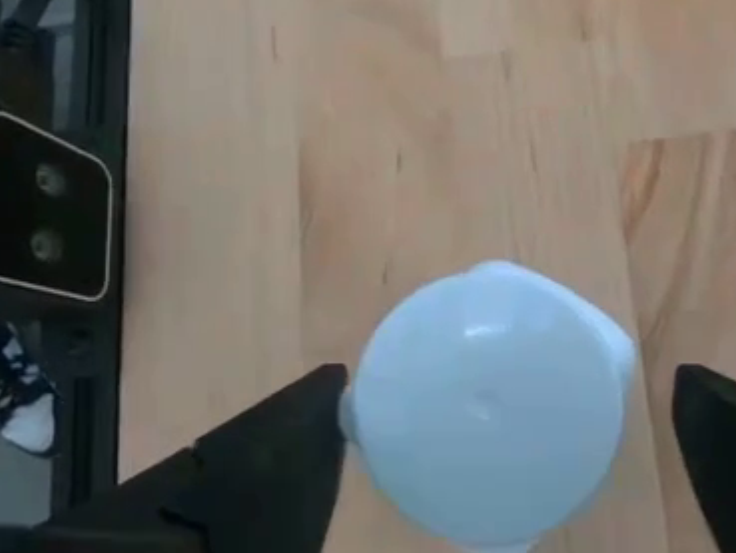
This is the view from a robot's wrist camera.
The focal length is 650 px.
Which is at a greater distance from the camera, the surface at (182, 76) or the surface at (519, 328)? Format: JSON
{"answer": "surface at (182, 76)"}
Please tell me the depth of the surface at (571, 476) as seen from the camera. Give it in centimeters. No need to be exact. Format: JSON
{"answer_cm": 9}
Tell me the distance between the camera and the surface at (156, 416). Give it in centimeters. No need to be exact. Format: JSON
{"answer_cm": 20}
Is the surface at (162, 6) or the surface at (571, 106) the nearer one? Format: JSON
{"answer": "surface at (571, 106)"}
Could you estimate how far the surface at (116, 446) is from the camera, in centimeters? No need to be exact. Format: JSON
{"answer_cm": 20}
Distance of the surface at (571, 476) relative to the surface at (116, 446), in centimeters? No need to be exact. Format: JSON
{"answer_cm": 15}
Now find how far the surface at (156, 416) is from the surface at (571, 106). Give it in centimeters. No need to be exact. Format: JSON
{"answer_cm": 15}
